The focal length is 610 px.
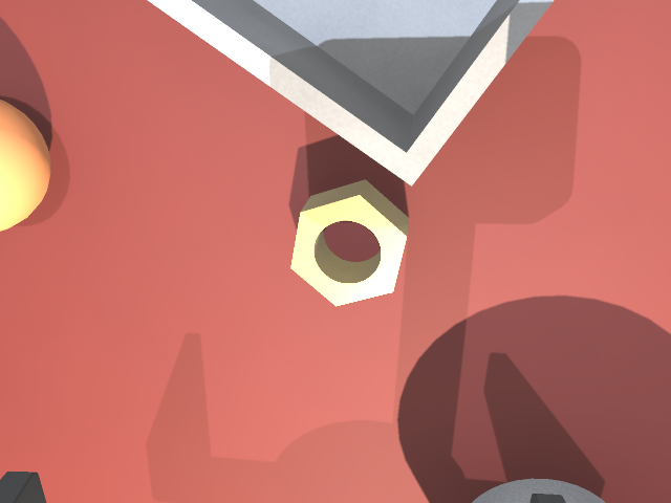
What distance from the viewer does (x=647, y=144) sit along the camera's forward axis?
0.176 meters

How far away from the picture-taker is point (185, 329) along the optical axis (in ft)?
0.732

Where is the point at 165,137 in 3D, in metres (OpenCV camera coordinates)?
(-0.054, -0.036, 0.197)

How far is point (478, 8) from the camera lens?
0.546 ft

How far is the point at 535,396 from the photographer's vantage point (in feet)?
0.696

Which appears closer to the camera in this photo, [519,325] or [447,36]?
[447,36]

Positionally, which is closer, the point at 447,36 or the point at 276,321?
the point at 447,36

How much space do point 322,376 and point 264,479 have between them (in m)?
0.056

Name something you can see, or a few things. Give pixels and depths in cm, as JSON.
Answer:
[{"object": "nut", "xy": [341, 271], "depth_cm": 19.5}]

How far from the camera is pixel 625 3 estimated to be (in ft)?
0.536

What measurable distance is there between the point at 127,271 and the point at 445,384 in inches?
4.67

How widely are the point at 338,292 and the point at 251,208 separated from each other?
0.041 metres

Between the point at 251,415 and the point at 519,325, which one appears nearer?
the point at 519,325

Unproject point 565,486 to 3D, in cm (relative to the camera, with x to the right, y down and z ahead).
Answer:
(8.2, 8.4, 22.0)

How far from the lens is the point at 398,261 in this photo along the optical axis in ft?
0.598

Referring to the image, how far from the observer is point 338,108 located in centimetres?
13.3

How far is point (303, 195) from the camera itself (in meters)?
0.197

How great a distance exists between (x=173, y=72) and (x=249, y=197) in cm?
4.5
